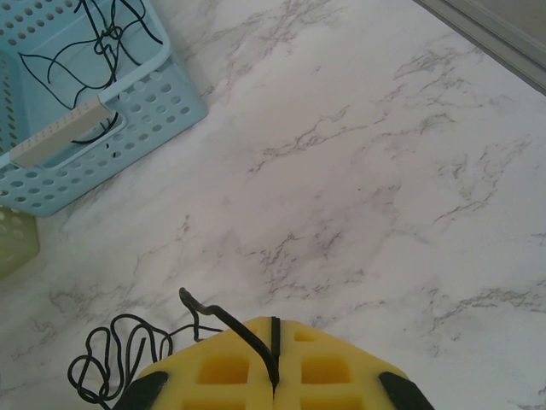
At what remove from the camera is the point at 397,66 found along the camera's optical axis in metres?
0.274

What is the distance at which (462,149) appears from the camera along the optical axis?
234mm

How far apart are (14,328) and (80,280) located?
0.074 metres

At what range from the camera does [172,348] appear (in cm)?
24.6

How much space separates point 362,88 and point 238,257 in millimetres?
170

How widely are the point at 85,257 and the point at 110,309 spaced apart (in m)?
0.058

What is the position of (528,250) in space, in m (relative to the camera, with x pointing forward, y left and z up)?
(0.201, -0.154, -0.026)

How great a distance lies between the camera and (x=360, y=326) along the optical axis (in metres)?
0.214

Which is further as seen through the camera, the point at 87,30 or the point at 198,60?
the point at 87,30

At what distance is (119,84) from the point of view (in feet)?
0.780

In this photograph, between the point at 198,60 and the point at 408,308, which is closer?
the point at 408,308

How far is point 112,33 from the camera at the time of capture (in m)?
0.397

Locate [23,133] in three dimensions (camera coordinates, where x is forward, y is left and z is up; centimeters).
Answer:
(36.9, 27.6, 8.2)

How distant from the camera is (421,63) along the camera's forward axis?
0.268 meters

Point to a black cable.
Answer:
(223,318)

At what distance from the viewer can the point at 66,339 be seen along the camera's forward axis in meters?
0.276

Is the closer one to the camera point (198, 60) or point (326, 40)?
point (326, 40)

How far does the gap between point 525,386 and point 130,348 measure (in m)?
0.257
